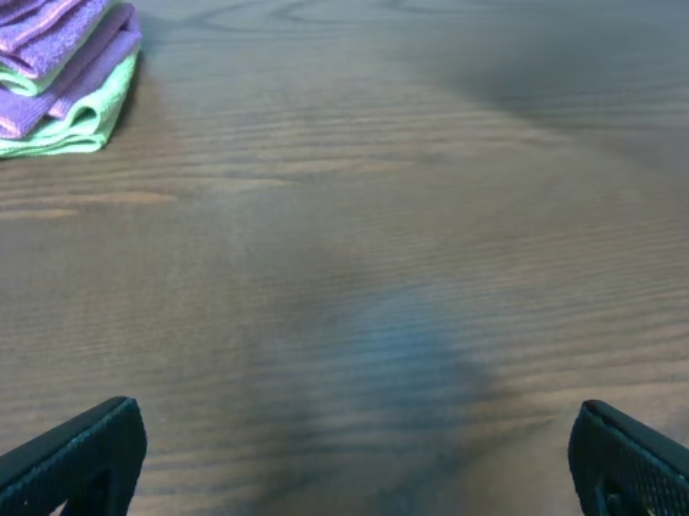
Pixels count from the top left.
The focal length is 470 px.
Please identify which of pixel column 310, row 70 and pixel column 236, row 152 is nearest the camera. pixel column 236, row 152
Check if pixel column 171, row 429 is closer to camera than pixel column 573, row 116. Yes.
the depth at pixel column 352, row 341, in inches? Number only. 9
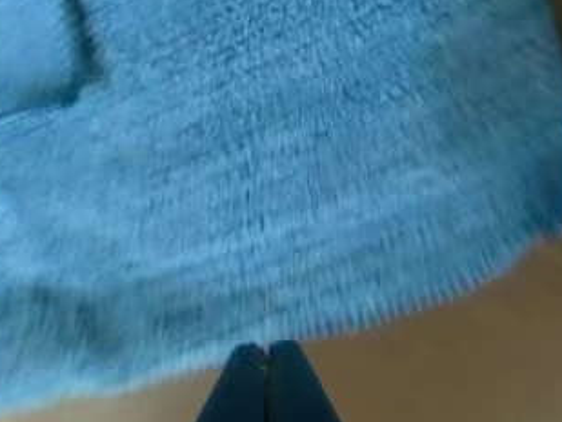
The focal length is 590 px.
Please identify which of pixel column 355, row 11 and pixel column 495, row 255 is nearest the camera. pixel column 355, row 11
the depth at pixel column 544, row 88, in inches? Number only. 6
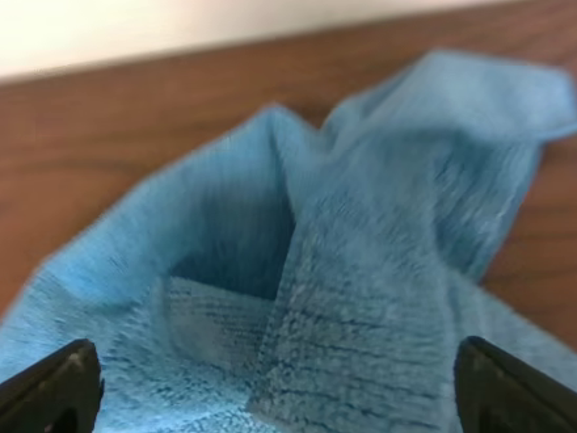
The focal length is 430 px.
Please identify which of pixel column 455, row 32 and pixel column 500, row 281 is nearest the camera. pixel column 500, row 281
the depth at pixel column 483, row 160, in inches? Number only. 7
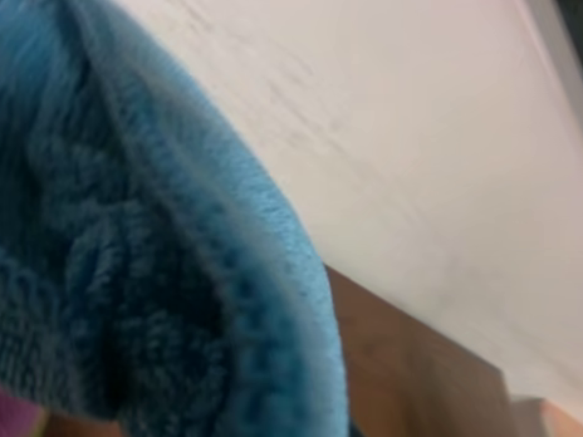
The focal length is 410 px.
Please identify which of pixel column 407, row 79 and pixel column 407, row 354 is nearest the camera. pixel column 407, row 79
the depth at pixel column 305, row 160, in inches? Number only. 19
